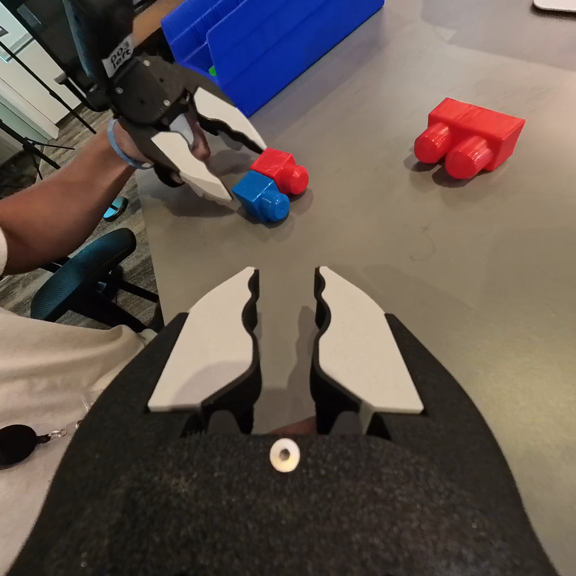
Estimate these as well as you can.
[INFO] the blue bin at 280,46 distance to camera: 32.1 cm
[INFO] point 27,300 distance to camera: 187.8 cm
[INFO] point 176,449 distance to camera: 5.0 cm
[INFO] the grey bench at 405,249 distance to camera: 19.2 cm
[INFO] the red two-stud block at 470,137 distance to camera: 18.3 cm
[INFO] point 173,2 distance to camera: 49.5 cm
